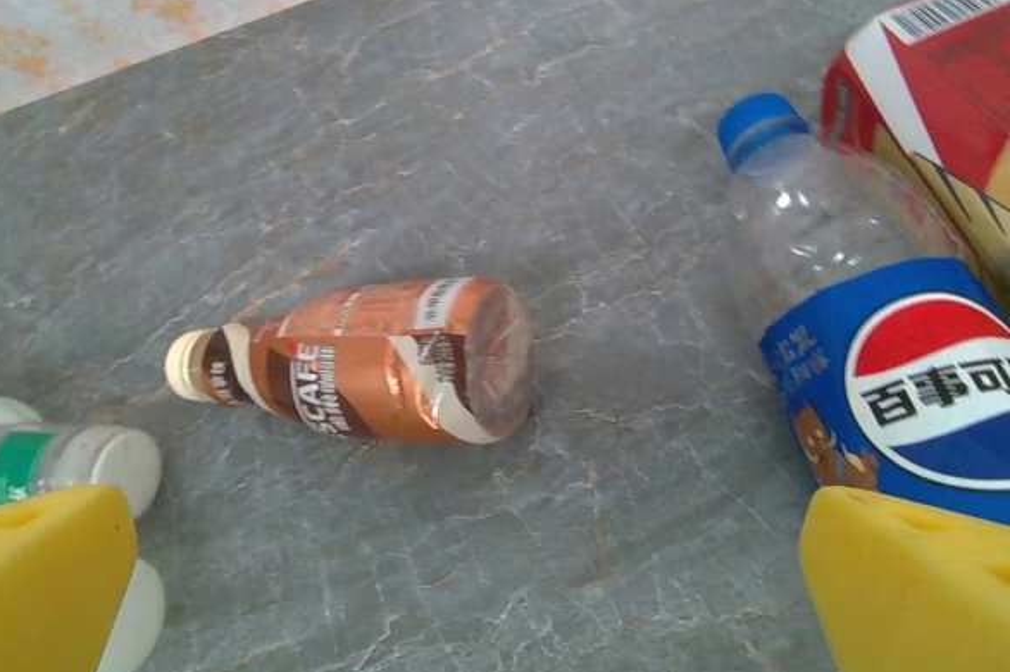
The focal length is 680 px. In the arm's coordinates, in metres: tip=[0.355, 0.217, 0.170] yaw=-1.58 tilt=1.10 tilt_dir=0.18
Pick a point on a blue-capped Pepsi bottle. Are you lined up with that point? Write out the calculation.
Blue-capped Pepsi bottle: at (885, 340)
Going straight down, the gripper lands at: (640, 640)
Error right in the picture ≈ 0.083 m
Error up in the picture ≈ 0.063 m
Picture right, in the arm's axes = (cos(yaw), sin(yaw)) = (cos(-1.58), sin(-1.58)) = (-0.009, -1.000)
Picture up, in the arm's axes = (-sin(yaw), cos(yaw)) = (1.000, -0.009)
Move = error right * picture right + error up * picture up = 0.083 * (-0.009, -1.000) + 0.063 * (1.000, -0.009) = (0.062, -0.084) m
New position = tip + move = (0.355, 0.217) + (0.062, -0.084) = (0.417, 0.133) m
Length of the move = sqrt(0.062^2 + (-0.084)^2) = 0.104 m
Lined up (within 0.02 m)? 0.104 >= 0.02, so no
